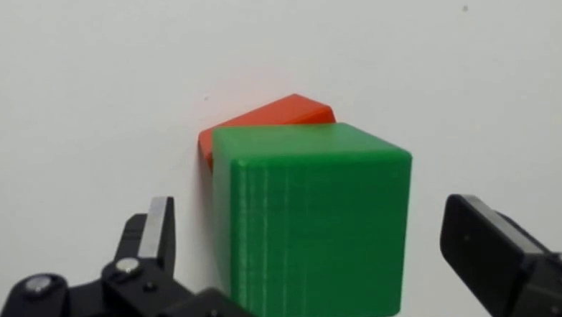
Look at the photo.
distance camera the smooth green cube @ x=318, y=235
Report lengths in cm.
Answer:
14.9 cm
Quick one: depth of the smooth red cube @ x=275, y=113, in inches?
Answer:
8.2 in
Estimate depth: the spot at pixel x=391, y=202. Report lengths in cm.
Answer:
15.1 cm
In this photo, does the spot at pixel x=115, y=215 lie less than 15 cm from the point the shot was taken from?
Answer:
No
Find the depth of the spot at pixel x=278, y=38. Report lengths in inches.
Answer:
8.8 in
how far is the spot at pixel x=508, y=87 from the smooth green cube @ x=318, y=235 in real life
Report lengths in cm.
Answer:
15.5 cm
